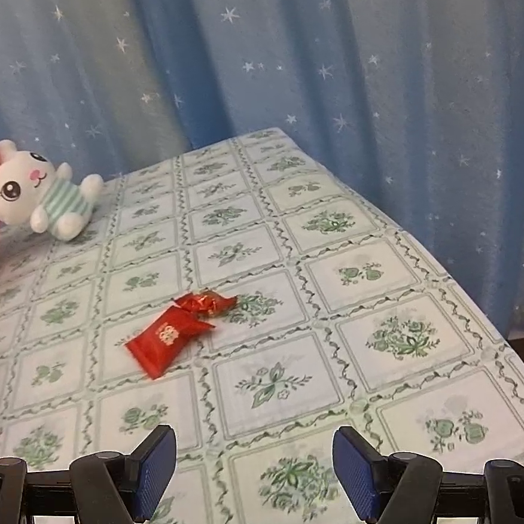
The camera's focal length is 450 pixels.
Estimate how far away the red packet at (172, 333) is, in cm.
37.5
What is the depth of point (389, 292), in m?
0.36
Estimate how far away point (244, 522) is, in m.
0.25
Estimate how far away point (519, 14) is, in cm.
55.6
